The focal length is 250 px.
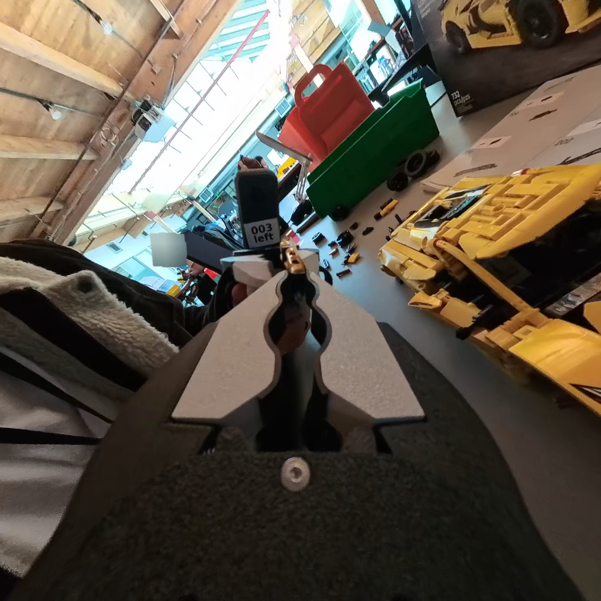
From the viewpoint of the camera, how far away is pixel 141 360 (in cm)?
27.6

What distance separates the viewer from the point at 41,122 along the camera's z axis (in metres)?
3.355

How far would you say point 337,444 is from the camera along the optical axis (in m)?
0.200

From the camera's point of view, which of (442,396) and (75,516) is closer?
(75,516)

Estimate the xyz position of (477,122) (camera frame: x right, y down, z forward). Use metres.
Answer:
(0.295, -0.297, 0.421)

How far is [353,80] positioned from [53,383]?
3.987 feet

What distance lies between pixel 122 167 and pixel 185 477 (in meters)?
5.696

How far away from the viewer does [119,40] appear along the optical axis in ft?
10.880

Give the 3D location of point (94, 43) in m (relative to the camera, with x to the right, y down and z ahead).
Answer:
(-2.536, -3.165, 3.107)

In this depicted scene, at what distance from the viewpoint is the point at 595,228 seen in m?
0.134

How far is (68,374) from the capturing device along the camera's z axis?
9.89 inches

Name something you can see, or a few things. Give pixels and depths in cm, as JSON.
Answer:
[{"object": "car", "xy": [487, 243], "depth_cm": 13.9}, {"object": "green bin", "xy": [374, 169], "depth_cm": 53.1}, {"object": "red bag", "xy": [325, 107], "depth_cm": 94.3}, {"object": "grey table", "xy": [438, 348], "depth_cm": 19.7}]

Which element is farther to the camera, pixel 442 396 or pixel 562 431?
pixel 562 431

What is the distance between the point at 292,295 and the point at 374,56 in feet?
15.470

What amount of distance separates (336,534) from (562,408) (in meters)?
0.151

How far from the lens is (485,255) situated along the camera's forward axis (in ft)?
0.443

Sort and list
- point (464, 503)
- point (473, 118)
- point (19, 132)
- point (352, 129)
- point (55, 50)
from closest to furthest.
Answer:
point (464, 503), point (473, 118), point (352, 129), point (55, 50), point (19, 132)

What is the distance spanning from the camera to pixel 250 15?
4384mm
